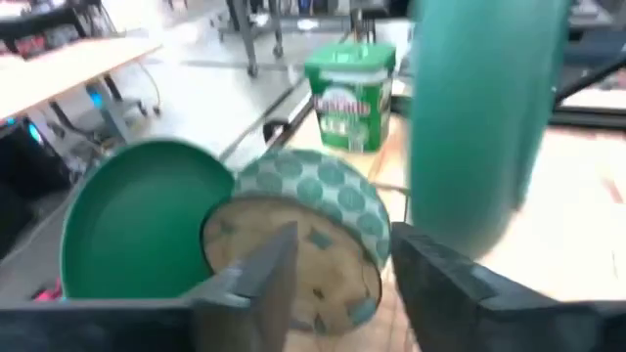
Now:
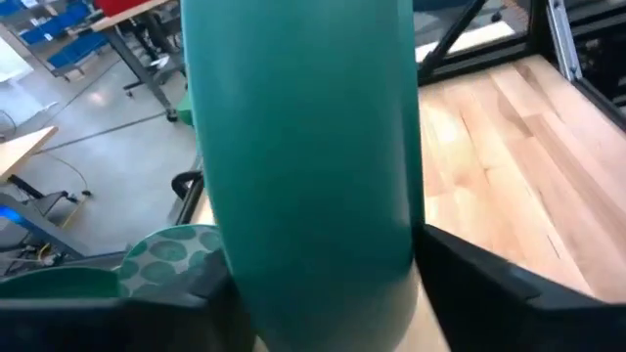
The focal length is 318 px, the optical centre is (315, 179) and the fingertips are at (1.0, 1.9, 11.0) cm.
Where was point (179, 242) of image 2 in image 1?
[302, 163]
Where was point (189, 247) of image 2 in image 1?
[305, 170]
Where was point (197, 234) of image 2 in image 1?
[320, 163]
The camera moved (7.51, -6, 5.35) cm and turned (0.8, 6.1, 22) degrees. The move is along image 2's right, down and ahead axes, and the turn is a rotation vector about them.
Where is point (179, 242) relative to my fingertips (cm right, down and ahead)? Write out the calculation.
Match in image 1: (302, 163)
Lens distortion: small
Corrected for the turn = (302, 163) rotated by (-0.8, -6.1, -22) degrees = (264, 180)
Shift in x = 264 − 179 = 85 px
Pixels from centre = 264 − 315 = -51 px
Depth = (focal length × move right − pixels from centre × move ahead) ÷ shift = (318 × 7.51 − (-51) × 5.35) ÷ 85 = (2388.18 − (-272.85)) ÷ 85 = 2661.03 ÷ 85 = 31.3 cm
Right of the camera = (x − centre x) × depth ÷ focal length = (179 − 315) × 31.3 ÷ 318 = -13.4 cm
Down from the camera = (y − centre y) × depth ÷ focal length = (242 − 179) × 31.3 ÷ 318 = 6.2 cm
Offset = (right, down, depth) − fingertips = (-13.4, 6.2, 31.3) − (1.0, 1.9, 11.0) = (-14.4, 4.3, 20.3) cm
Is that point where the fingertips would close? no
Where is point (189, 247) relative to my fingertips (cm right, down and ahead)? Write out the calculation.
Match in image 1: (305, 170)
Lens distortion: small
Corrected for the turn = (305, 170) rotated by (-0.8, -6.1, -22) degrees = (270, 185)
Shift in x = 270 − 189 = 81 px
Pixels from centre = 270 − 315 = -45 px
Depth = (focal length × move right − pixels from centre × move ahead) ÷ shift = (318 × 7.51 − (-45) × 5.35) ÷ 81 = (2388.18 − (-240.75)) ÷ 81 = 2628.93 ÷ 81 = 32.5 cm
Right of the camera ≈ -13.0 cm
Down from the camera ≈ 7.1 cm
Offset = (right, down, depth) − fingertips = (-13.0, 7.1, 32.5) − (1.0, 1.9, 11.0) = (-14.0, 5.2, 21.5) cm
Is that point where the fingertips would close? no
